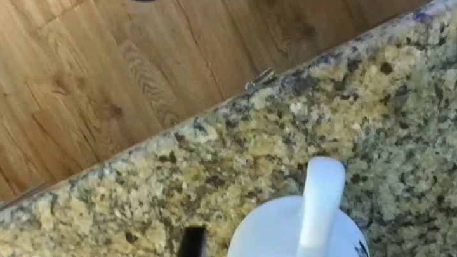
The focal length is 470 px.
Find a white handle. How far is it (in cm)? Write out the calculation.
Location: (323, 192)
Opposite edges: (302, 206), (336, 212)
Apparent span = √((336 − 302)² + (212 − 206)²) = 35 px
Actual span ≈ 1.7 cm
Distance = focal length × actual span / apparent span = 470 × 1.7 / 35 = 22.8 cm
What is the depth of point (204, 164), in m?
0.325
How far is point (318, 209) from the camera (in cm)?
23.1
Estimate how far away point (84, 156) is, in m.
1.262
